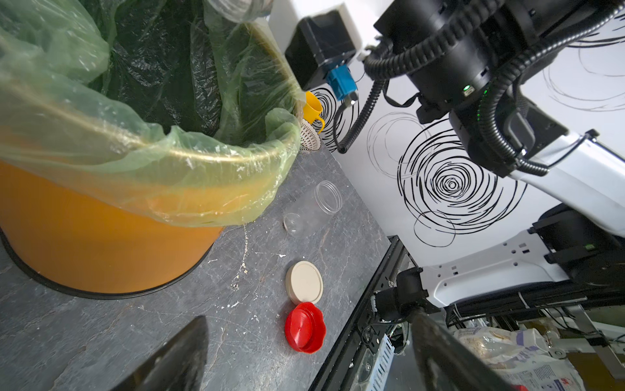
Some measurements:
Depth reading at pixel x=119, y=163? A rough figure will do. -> 0.10 m
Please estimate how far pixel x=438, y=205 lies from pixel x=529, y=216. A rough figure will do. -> 0.21 m
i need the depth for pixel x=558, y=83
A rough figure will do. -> 0.48 m
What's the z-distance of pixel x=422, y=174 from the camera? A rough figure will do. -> 0.69 m
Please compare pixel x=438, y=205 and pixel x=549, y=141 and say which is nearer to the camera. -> pixel x=549, y=141
